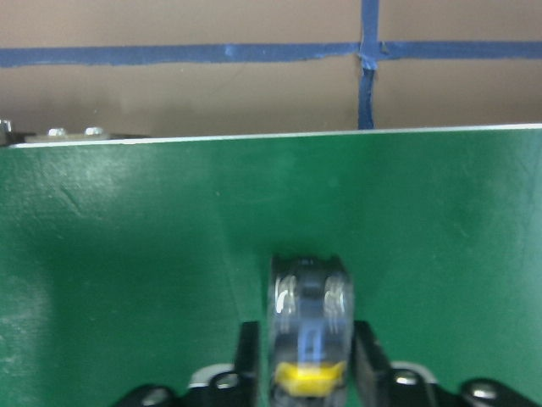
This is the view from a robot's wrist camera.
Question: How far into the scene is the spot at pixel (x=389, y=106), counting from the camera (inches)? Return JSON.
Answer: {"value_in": 9.1}

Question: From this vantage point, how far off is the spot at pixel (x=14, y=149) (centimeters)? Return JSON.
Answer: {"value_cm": 15.3}

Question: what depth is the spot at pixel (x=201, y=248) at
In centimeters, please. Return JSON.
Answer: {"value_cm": 16.5}

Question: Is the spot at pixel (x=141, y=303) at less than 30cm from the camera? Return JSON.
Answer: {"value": true}

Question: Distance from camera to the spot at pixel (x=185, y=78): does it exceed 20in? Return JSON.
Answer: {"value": false}

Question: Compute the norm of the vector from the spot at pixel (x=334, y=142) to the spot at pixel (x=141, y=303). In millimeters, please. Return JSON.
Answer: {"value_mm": 106}

